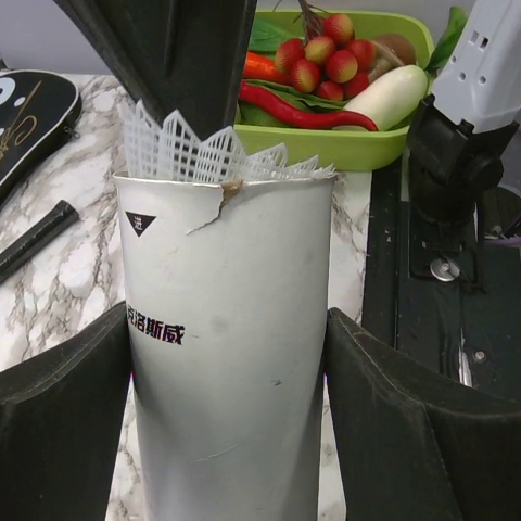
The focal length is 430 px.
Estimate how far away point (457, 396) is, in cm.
7.5
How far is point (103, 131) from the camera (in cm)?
65.2
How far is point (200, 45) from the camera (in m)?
0.13
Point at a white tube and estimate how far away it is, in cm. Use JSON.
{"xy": [224, 358], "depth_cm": 10.9}
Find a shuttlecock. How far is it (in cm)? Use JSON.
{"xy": [185, 152], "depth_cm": 12.9}
